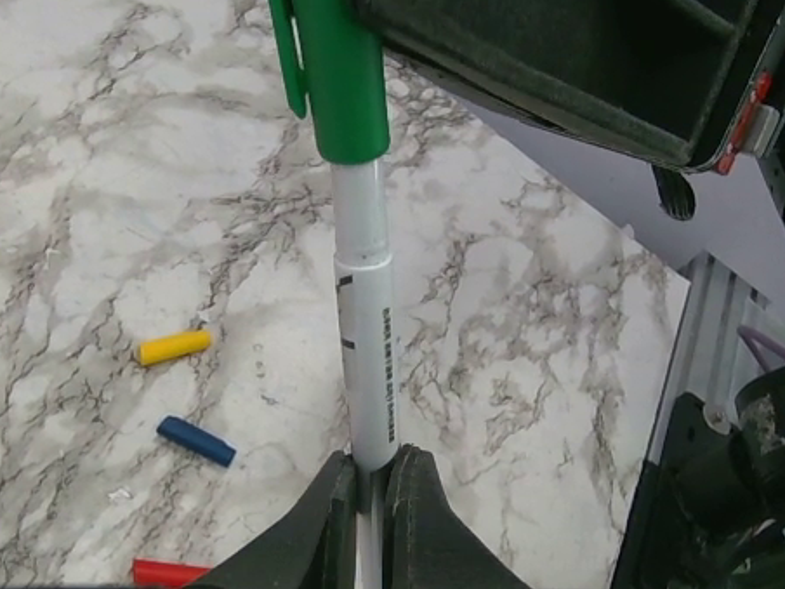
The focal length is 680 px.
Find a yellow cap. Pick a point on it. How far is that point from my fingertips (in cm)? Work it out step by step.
Where the fingertips would meet: at (378, 467), depth ≈ 14.9 cm
Yellow cap: at (174, 348), depth ≈ 37.8 cm
Forward = object depth - fingertip depth = 37.8 - 14.9 = 22.9 cm
Right of the fingertips ≈ -12.5 cm
Down from the fingertips ≈ -3.8 cm
Distance = √(forward² + right² + down²) = √(22.9² + (-12.5)² + (-3.8)²) = 26.4 cm
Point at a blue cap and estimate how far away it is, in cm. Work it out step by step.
Pixel: (198, 442)
Edge pixels: (160, 422), (233, 458)
Apparent size = √((233 - 160)² + (458 - 422)²) = 81 px
Real size ≈ 4.2 cm
Distance = focal length · real size / apparent size = 680 · 4.2 / 81 = 35.3 cm
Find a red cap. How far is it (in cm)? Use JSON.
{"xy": [171, 572], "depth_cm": 31.9}
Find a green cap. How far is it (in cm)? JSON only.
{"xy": [322, 61], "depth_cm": 9.1}
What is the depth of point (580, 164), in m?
0.679
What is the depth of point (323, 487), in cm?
11.9
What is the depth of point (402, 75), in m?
0.633
